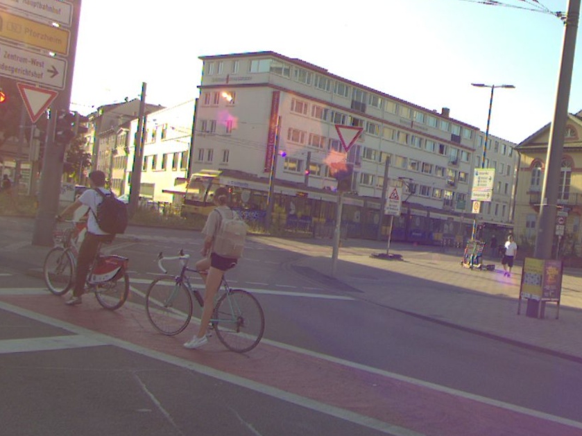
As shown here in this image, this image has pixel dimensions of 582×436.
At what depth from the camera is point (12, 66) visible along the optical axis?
15.0 m

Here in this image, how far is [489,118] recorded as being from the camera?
33.6 metres

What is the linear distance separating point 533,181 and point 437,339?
47795mm

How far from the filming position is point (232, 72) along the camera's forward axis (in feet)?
231

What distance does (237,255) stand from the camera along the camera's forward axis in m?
7.53

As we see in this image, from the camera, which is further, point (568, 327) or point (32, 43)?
point (32, 43)

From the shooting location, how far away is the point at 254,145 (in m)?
67.0

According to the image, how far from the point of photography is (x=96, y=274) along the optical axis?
31.5 ft

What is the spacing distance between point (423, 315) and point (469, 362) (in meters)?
4.29

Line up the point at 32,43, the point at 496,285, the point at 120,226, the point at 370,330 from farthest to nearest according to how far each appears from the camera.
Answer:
the point at 496,285, the point at 32,43, the point at 370,330, the point at 120,226

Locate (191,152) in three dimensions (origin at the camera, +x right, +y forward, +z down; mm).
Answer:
(-10153, 73988, -6623)

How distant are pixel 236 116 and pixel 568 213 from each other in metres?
33.8

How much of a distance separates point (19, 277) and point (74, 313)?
10.3 feet

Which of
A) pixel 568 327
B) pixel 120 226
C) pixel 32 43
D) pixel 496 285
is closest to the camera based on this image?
pixel 120 226

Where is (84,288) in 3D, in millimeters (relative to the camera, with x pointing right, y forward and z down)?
(-2683, 9544, 898)

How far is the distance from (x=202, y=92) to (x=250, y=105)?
7.65 metres

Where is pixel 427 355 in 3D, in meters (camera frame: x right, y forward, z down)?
(1.84, 8.96, 1.77)

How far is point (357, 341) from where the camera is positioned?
9.49m

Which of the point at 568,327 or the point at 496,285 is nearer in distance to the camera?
the point at 568,327

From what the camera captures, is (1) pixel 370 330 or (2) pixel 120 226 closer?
(2) pixel 120 226

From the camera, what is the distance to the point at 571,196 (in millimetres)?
50740

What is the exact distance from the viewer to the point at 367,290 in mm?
17052

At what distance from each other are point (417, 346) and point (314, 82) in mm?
62961
